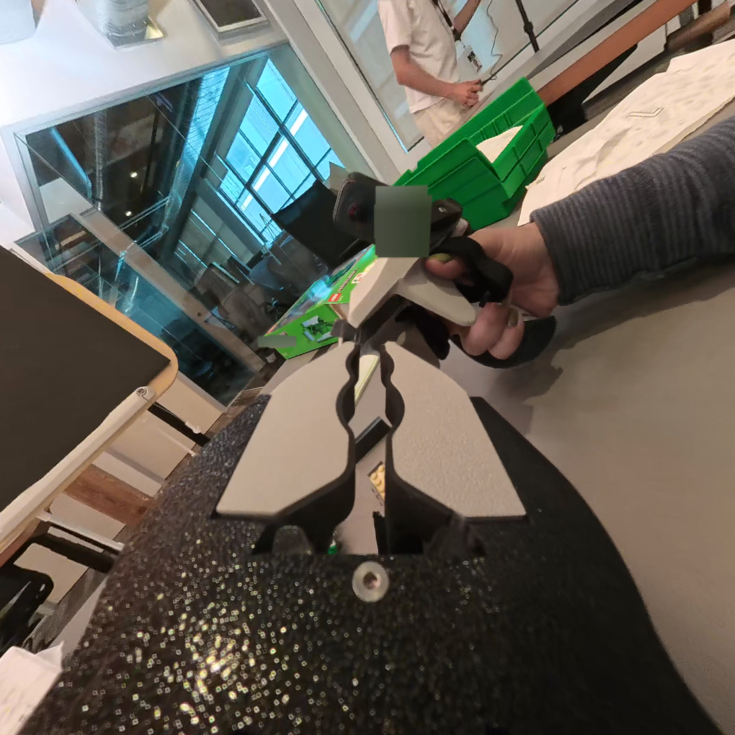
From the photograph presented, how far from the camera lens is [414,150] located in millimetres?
3847

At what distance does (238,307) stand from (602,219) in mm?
3926

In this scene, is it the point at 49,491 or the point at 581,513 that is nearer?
the point at 581,513

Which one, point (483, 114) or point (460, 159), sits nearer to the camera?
point (460, 159)

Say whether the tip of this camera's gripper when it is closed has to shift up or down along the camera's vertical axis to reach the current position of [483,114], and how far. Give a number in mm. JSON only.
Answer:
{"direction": "up", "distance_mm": 445}

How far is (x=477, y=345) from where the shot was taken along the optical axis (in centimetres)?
20.5

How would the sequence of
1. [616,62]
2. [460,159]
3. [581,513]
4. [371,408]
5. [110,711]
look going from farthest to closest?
[616,62]
[460,159]
[371,408]
[581,513]
[110,711]

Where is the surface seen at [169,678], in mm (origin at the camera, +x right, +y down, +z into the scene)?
(-26, 40, 40)

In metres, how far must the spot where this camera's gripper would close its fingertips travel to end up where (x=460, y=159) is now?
0.43

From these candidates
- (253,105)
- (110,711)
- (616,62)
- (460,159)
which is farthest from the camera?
(253,105)

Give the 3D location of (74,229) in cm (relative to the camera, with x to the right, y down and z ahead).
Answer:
(-302.8, -142.6, 318.7)

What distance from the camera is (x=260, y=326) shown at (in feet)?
11.72

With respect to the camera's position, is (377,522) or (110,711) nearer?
(110,711)

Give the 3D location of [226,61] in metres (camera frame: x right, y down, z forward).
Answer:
(-1.313, -2.840, 2.862)

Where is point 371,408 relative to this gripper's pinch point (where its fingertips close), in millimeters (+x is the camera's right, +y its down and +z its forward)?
(4, 54, 196)

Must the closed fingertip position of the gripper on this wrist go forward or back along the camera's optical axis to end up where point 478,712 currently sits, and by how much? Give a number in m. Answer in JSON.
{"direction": "back", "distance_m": 0.106}

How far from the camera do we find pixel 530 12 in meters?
2.70

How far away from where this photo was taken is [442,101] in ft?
5.75

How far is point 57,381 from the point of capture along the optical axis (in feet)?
1.29

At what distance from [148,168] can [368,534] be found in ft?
18.64

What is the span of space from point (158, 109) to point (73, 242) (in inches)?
72.43

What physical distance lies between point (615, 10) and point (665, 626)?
99.7cm

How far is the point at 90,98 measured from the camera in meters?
2.17

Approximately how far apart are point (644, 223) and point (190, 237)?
5.69 metres

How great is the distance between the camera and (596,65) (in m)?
0.49

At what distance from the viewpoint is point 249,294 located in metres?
3.82

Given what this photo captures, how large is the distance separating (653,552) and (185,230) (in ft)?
19.08
